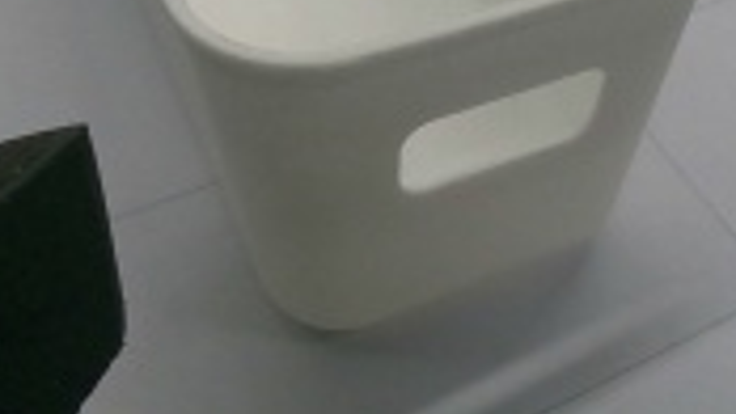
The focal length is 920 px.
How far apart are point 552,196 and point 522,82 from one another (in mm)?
45

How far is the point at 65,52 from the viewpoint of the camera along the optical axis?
27.3 centimetres

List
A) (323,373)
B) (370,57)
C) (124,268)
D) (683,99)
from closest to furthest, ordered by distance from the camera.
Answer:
1. (370,57)
2. (323,373)
3. (124,268)
4. (683,99)

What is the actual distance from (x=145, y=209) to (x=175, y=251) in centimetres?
1.5

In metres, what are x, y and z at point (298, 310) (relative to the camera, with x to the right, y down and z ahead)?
(-0.014, 0.022, 0.201)

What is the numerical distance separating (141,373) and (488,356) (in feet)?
0.252

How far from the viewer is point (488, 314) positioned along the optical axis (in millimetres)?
214

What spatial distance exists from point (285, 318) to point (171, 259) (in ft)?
0.109

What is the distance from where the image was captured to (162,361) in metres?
0.213

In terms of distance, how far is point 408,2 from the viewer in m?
0.277

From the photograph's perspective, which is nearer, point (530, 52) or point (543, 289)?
point (530, 52)

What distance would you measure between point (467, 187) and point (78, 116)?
127mm

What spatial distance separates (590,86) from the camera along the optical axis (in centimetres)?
16.7

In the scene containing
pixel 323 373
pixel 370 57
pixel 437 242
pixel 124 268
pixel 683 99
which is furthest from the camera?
pixel 683 99

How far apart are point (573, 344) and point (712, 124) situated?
8.3cm

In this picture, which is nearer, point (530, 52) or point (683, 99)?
point (530, 52)

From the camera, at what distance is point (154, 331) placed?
0.217m

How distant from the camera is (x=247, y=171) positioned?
6.43 inches

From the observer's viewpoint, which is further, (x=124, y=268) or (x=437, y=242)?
(x=124, y=268)

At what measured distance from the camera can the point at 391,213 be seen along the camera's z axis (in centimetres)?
17.2

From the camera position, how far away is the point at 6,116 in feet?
0.850

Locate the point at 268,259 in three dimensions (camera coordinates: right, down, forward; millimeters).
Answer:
(-19, 11, 188)

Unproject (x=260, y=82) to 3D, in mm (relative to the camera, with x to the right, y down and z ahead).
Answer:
(-15, -18, 138)
